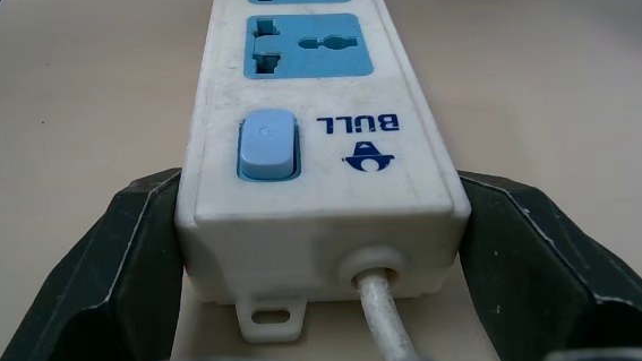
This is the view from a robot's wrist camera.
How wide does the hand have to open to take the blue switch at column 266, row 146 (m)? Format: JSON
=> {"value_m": 0.011}
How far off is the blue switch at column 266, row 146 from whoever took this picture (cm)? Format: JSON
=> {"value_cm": 8.4}
